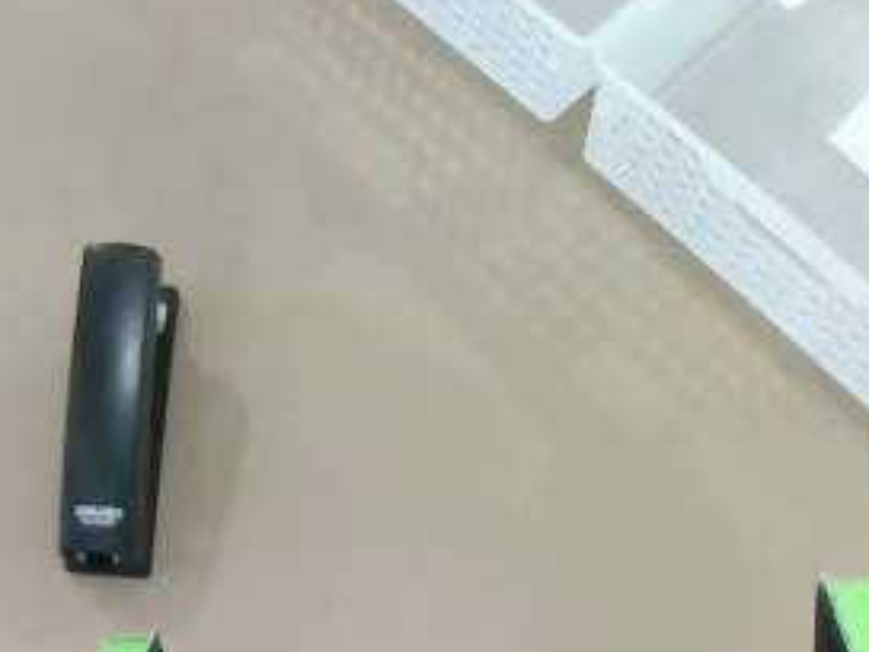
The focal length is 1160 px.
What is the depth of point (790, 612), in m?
0.439
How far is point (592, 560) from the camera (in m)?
0.440
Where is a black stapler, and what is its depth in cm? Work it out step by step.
Location: (123, 356)
Edge pixels: (100, 574), (134, 247)
Apparent size = √((134 − 100)² + (574 − 247)²) = 329 px
Real size ≈ 11.8 cm
Depth = focal length × real size / apparent size = 1160 × 11.8 / 329 = 41.6 cm
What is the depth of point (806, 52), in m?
0.561
